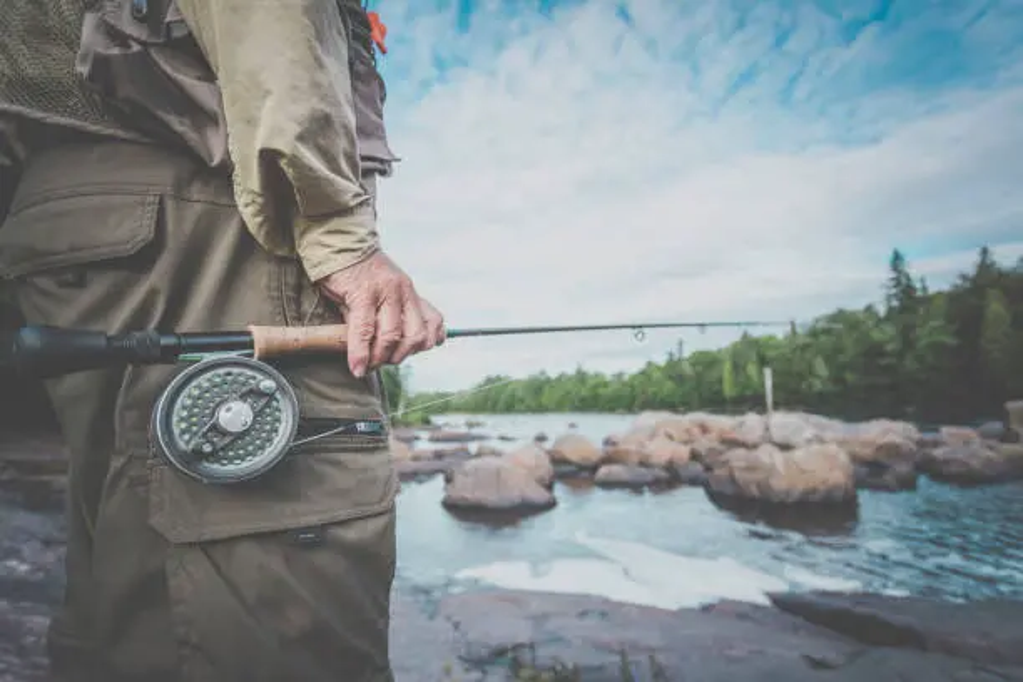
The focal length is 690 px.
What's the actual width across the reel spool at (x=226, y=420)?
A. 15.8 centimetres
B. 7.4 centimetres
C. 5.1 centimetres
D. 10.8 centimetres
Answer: D. 10.8 centimetres
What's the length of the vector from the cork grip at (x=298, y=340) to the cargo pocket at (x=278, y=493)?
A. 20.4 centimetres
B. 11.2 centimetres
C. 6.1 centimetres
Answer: B. 11.2 centimetres
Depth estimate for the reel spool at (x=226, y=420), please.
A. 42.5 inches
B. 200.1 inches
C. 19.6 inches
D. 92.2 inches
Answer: C. 19.6 inches
